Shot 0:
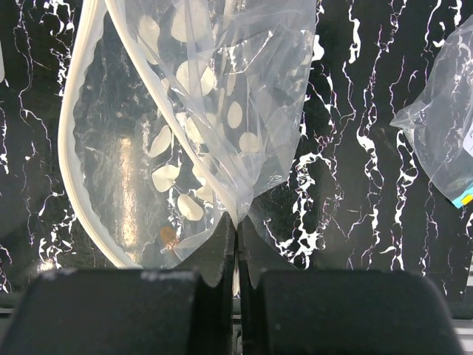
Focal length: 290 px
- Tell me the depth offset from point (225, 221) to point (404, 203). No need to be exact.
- 28 cm
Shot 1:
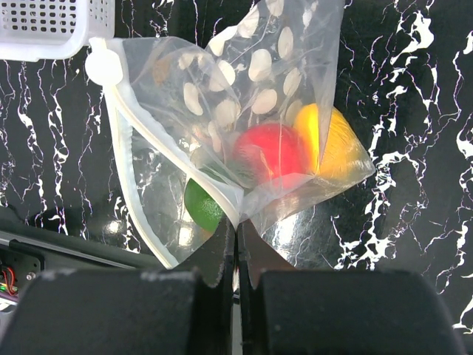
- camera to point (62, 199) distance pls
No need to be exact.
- 46 cm
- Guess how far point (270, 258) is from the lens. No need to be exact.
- 9 cm
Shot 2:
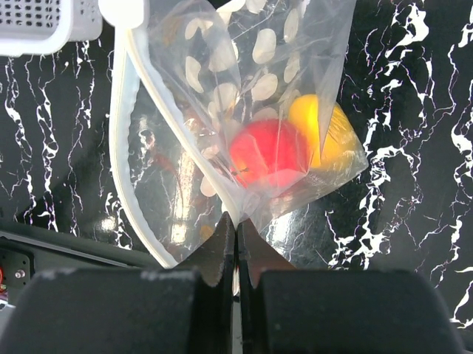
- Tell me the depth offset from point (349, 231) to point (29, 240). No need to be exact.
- 10 cm
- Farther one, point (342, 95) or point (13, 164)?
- point (13, 164)
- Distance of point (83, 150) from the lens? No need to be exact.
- 42 cm
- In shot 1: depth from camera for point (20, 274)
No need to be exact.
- 49 cm
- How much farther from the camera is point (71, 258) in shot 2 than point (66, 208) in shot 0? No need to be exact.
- 7 cm
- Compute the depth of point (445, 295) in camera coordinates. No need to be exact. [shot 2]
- 37 cm
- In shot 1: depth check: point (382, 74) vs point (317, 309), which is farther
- point (382, 74)
